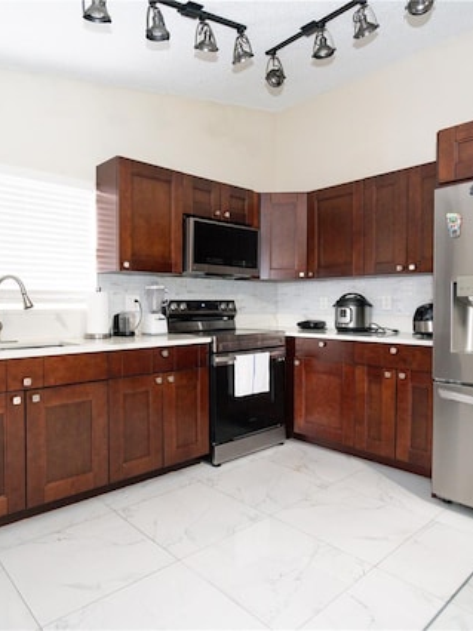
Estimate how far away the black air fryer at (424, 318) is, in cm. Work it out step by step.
Opposite edges: (424, 303), (423, 337)
Actual span ≈ 24.5 cm
Apparent span = √((424 - 423)² + (337 - 303)²) = 34 px
Focal length ≈ 430 px
Distance from the camera = focal length · actual span / apparent span = 430 · 24.5 / 34 = 309.9 cm
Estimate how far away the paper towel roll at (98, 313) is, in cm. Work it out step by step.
Opposite edges: (98, 288), (98, 339)
Actual span ≈ 36.7 cm
Apparent span = 339 - 288 = 51 px
Distance from the camera = focal length · actual span / apparent span = 430 · 36.7 / 51 = 309.4 cm
